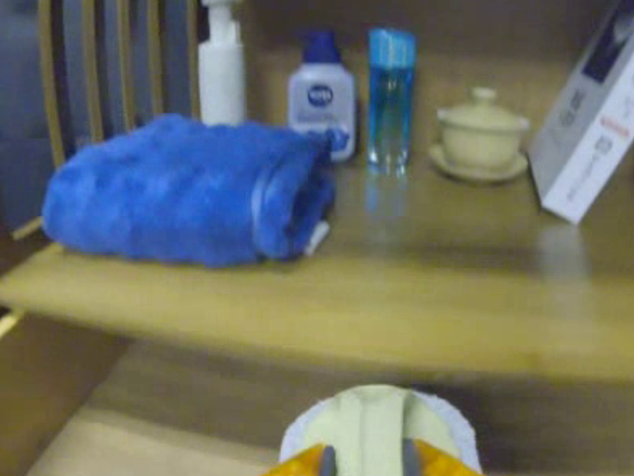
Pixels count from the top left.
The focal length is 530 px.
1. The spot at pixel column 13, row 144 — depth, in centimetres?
62.0 centimetres
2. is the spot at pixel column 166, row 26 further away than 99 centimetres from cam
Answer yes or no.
no
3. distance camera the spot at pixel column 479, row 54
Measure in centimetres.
46.4 centimetres
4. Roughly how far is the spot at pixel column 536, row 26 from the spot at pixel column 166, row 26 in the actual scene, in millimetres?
350 millimetres
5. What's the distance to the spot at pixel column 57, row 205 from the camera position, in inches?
11.8 inches
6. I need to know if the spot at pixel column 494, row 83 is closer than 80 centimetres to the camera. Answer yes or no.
yes
